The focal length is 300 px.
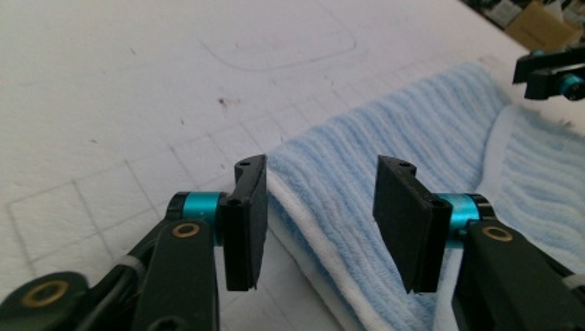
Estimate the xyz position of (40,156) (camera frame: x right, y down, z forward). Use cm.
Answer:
(-9.9, -0.4, 11.6)

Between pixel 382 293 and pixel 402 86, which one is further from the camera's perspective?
pixel 402 86

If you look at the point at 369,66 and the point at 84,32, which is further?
the point at 369,66

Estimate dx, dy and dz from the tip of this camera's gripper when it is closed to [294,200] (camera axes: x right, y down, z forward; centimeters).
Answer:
(-0.9, 0.8, 1.9)

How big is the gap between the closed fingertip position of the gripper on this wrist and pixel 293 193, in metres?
0.020

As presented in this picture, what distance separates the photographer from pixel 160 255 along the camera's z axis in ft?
0.196

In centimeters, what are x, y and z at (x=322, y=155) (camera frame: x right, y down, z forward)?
(1.6, -0.6, 16.1)

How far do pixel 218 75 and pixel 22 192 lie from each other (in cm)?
11.0

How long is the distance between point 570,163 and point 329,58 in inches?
8.88

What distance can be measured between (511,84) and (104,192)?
406 millimetres

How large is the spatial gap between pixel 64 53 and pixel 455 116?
25.1 centimetres

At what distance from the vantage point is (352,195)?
149 millimetres

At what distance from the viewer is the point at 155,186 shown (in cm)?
12.5

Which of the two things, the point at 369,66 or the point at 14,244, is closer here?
the point at 14,244

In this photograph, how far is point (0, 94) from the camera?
126mm

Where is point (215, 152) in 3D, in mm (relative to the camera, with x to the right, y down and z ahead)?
(-37, -6, 145)

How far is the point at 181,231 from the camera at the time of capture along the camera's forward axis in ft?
0.223

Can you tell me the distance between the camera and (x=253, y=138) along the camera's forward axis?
6.25 inches

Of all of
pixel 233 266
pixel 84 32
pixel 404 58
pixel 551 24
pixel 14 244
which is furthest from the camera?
pixel 551 24

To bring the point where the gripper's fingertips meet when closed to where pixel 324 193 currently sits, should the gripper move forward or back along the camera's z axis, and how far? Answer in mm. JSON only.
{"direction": "forward", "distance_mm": 25}

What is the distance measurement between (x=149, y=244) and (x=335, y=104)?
15.8 cm

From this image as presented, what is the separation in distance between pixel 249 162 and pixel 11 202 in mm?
85

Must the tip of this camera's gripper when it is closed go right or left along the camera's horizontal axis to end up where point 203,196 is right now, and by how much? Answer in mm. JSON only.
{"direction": "left", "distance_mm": 33}

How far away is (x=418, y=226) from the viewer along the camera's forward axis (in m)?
0.075

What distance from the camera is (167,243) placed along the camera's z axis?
0.063 metres

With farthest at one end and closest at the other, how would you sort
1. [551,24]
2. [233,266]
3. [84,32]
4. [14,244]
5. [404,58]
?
[551,24]
[404,58]
[84,32]
[14,244]
[233,266]

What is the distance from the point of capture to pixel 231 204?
0.239ft
